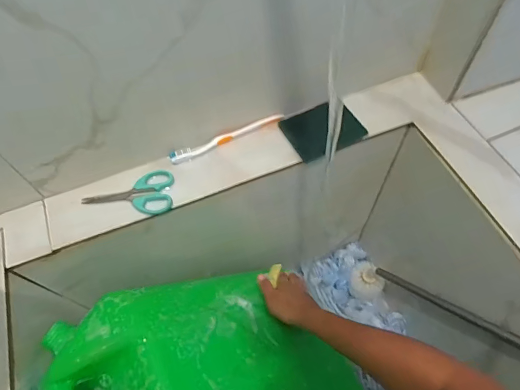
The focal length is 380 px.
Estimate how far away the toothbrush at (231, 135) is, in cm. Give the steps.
Edge pixels: (169, 159), (284, 116)
True span across the view ~ 17.6 cm
Span in pixels = sqrt((284 - 169)**2 + (159 - 116)**2) = 123 px
Depth = focal length * true span / span in pixels = 380 * 17.6 / 123 = 54.4 cm
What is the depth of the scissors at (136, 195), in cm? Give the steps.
Edge pixels: (84, 204), (168, 171)
True span across the view ~ 12.2 cm
Span in pixels = sqrt((168 - 84)**2 + (204 - 171)**2) = 90 px
Depth = focal length * true span / span in pixels = 380 * 12.2 / 90 = 51.5 cm
